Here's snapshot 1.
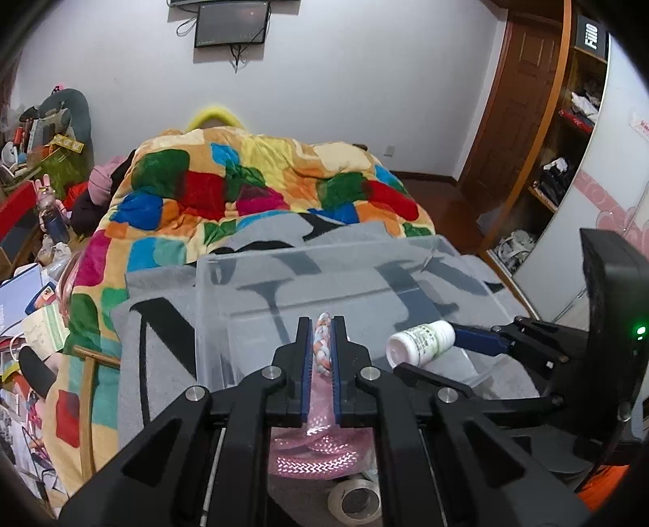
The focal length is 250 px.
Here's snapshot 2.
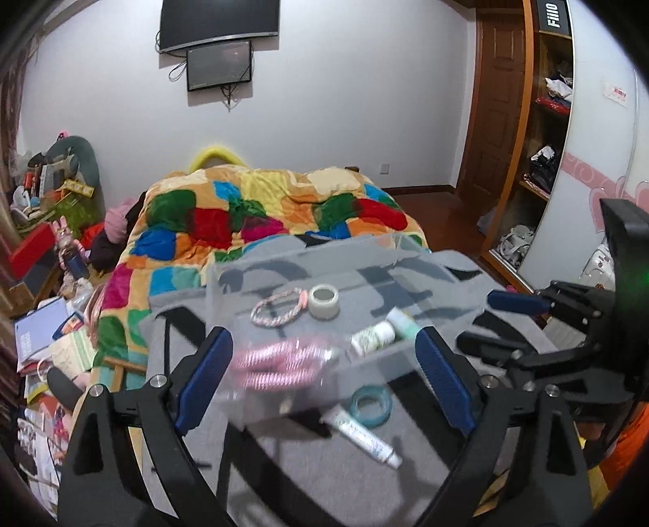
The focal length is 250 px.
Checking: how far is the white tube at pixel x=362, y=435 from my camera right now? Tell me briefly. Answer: About 17.1 cm from the camera.
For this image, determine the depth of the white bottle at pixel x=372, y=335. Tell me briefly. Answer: About 24.2 cm from the camera.
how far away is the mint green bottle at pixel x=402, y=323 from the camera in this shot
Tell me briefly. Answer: Maybe 25.7 cm.
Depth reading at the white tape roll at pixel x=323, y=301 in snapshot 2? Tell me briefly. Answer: Roughly 30.6 cm from the viewpoint.
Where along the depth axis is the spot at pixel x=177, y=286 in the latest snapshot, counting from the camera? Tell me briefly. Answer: 48.2 cm or so.
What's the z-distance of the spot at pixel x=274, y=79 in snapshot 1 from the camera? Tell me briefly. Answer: The spot at pixel x=274, y=79 in snapshot 1 sits about 118.3 cm away.
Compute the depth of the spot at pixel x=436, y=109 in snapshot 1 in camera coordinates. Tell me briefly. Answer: Depth: 162.1 cm.
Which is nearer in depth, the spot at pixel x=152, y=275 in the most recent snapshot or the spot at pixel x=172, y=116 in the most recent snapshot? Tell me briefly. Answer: Should be the spot at pixel x=152, y=275 in the most recent snapshot.
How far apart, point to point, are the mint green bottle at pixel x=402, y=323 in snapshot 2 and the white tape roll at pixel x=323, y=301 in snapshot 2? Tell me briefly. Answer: The distance is about 10.1 cm.
